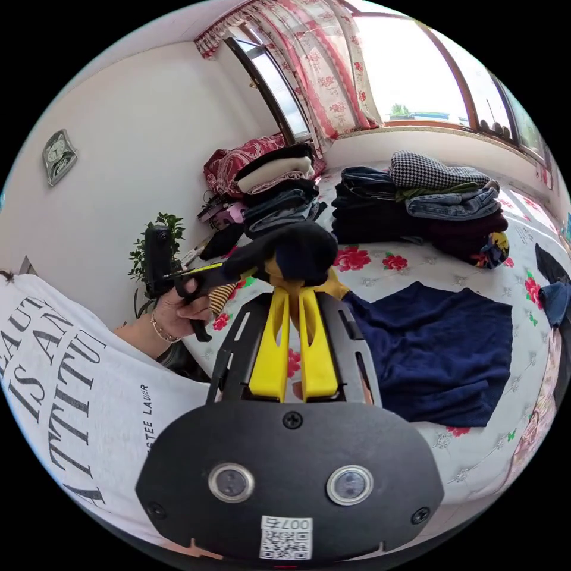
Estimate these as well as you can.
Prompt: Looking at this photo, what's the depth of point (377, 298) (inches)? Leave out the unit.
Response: 16.5

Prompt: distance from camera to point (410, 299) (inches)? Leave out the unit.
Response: 13.8

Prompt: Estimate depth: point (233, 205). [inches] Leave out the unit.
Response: 41.7

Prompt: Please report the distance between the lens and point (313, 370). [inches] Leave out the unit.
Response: 2.5

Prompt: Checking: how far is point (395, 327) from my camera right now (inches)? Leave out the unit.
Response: 12.8

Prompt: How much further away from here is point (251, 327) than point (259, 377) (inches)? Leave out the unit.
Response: 0.9

